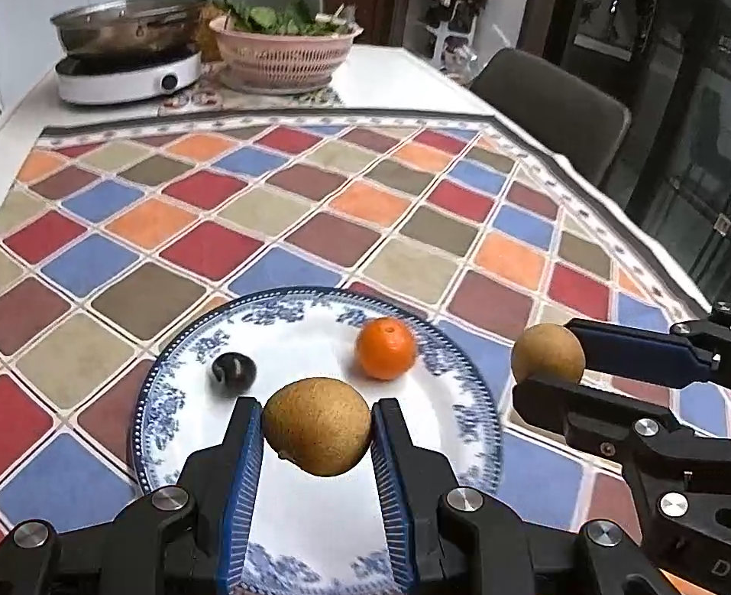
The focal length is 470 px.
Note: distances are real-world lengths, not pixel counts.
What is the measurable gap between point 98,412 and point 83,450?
28 millimetres

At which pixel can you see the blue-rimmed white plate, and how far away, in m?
(321, 525), 0.223 m

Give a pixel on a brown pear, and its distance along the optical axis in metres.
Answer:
(318, 425), 0.106 metres

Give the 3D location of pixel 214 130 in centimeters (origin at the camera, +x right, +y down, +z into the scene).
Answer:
(-19.3, -21.8, 56.0)

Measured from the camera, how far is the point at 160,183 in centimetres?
44.5

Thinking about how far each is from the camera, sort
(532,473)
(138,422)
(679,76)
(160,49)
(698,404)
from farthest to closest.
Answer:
(679,76) → (160,49) → (698,404) → (532,473) → (138,422)

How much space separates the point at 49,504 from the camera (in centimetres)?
19.6

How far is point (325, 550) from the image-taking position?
210mm

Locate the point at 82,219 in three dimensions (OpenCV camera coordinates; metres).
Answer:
(-0.267, -0.074, 0.384)

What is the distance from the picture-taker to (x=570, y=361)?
0.463 feet

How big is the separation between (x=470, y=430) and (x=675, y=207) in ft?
4.694

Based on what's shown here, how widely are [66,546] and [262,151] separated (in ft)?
1.686

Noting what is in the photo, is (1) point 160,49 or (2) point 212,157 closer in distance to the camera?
(2) point 212,157

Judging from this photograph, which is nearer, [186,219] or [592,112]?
[186,219]

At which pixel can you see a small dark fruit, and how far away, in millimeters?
(232,372), 265 millimeters

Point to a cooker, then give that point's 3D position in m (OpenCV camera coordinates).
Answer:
(127, 60), at (-0.344, -0.353, 0.567)

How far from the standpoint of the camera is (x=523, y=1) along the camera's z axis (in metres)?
1.591

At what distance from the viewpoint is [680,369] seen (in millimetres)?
132

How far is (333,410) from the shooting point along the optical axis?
0.109 meters

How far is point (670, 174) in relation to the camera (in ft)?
4.124

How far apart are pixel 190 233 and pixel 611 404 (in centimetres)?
36.3
